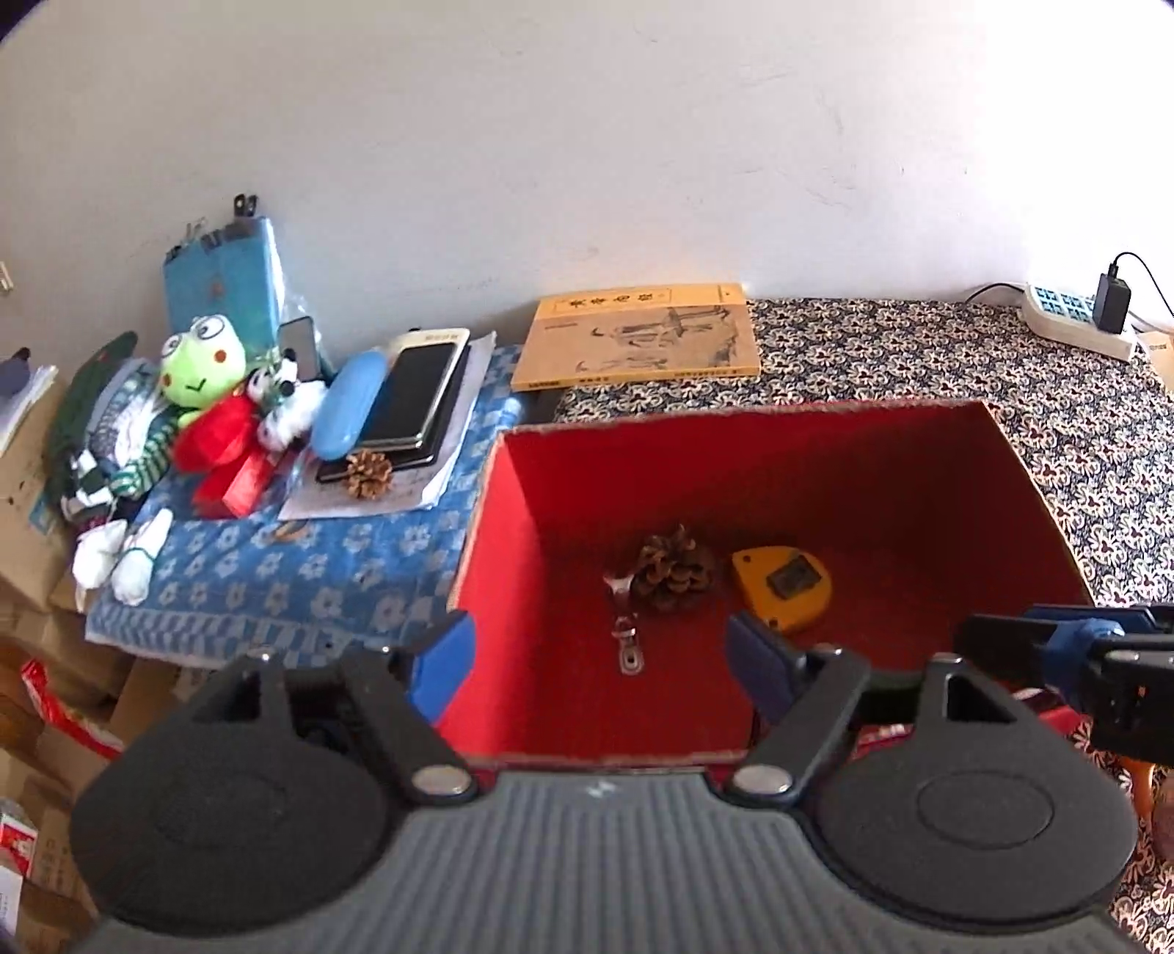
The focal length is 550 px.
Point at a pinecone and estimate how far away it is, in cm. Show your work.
Position in the image: (674, 568)
Opposite edges: (644, 600), (696, 542)
Size in the image = √((696 - 644)² + (600 - 542)²) = 78 px
Physical size ≈ 4.9 cm
Distance from the camera = focal length × physical size / size in the image = 550 × 4.9 / 78 = 34.6 cm
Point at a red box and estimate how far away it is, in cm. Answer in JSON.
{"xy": [919, 508], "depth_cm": 32.2}
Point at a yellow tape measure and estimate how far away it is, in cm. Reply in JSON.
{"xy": [784, 584], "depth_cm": 32.1}
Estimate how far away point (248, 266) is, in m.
0.57
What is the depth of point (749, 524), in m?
0.34
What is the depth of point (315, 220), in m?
0.58
